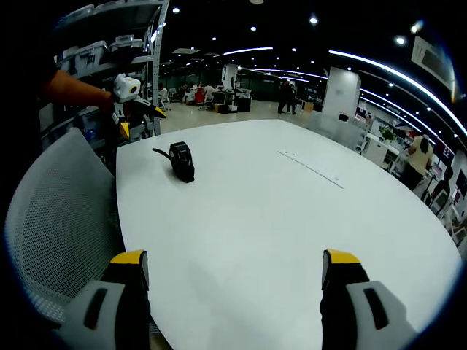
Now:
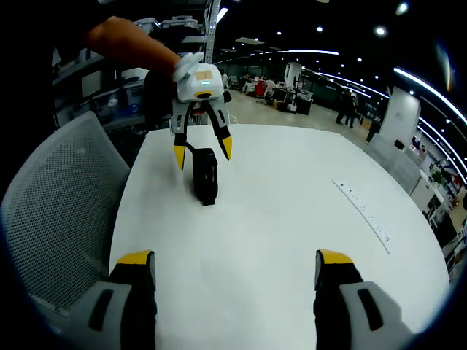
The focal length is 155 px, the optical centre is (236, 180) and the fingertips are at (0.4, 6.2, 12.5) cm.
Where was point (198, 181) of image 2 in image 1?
[178, 165]
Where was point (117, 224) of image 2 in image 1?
[119, 214]
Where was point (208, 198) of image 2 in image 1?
[188, 177]
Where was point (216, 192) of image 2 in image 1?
[193, 172]
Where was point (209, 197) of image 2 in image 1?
[188, 176]
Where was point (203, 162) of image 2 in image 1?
[181, 150]
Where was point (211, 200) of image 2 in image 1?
[191, 178]
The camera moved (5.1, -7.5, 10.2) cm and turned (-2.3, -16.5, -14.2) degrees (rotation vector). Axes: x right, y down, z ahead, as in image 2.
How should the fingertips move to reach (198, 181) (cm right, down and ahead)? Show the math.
Match in image 1: (178, 165)
Lens distortion: too large to triangulate
Depth ~ 28.3 cm
Right of the camera = (x - centre x) * depth / focal length = (198 - 236) * 28.3 / 155 = -6.9 cm
Down from the camera = (y - centre y) * depth / focal length = (181 - 180) * 28.3 / 155 = 0.2 cm
From the fingertips = (right, down, depth) - fingertips = (-6.9, 0.2, 28.3) - (0.4, 6.2, 12.5) = (-7.3, -6.0, 15.8) cm
If I closed now, would that point be between the fingertips? no
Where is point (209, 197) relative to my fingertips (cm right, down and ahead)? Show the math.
Match in image 1: (188, 176)
Lens distortion: small
Without the rotation = (188, 176) rotated by (2.3, 16.5, 14.2) degrees = (237, 164)
Parallax in y = 164 - 197 = -33 px
Pixels from centre = 164 - 180 = -16 px
Depth = (focal length * move down - pixels from centre * move ahead) / parallax = (155 * (-7.5) - (-16) * 10.2) / (-33) = (-1162.5 - (-163.2)) / (-33) = -999.3 / (-33) = 30.3 cm
Right of the camera = (x - centre x) * depth / focal length = (209 - 236) * 30.3 / 155 = -5.3 cm
Down from the camera = (y - centre y) * depth / focal length = (197 - 180) * 30.3 / 155 = 3.3 cm
From the fingertips = (right, down, depth) - fingertips = (-5.3, 3.3, 30.3) - (0.4, 6.2, 12.5) = (-5.7, -2.9, 17.8) cm
If I closed now, would that point be between the fingertips? no
